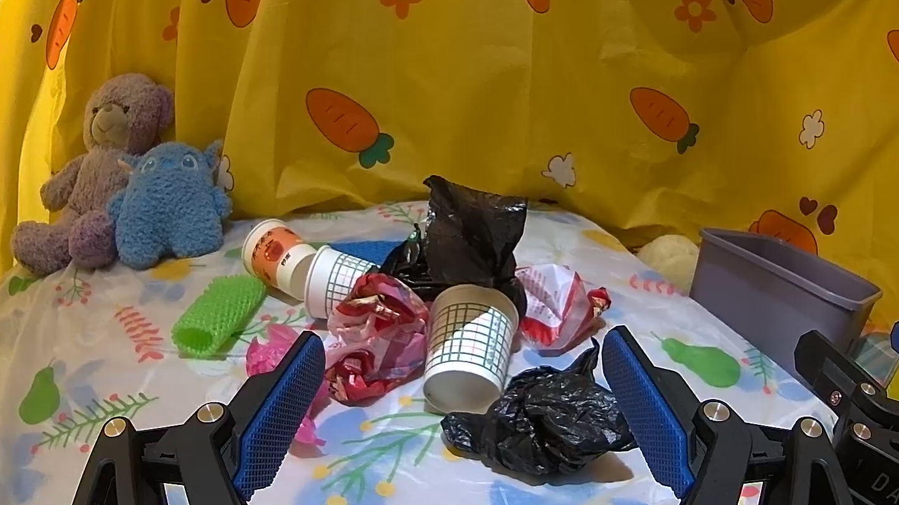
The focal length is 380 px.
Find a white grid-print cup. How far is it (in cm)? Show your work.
Position in the image: (473, 322)
Endpoints: (428, 345), (509, 354)
Size in pixels = sqrt((509 - 428)**2 + (354 - 345)**2) = 81 px
Actual size ~ 5.5 cm
Depth = focal length * actual size / size in pixels = 380 * 5.5 / 81 = 25.8 cm
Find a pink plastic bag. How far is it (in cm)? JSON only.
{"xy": [379, 327], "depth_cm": 25.3}
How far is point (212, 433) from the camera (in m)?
0.062
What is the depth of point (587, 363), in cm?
22.7
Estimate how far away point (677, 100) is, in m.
0.600
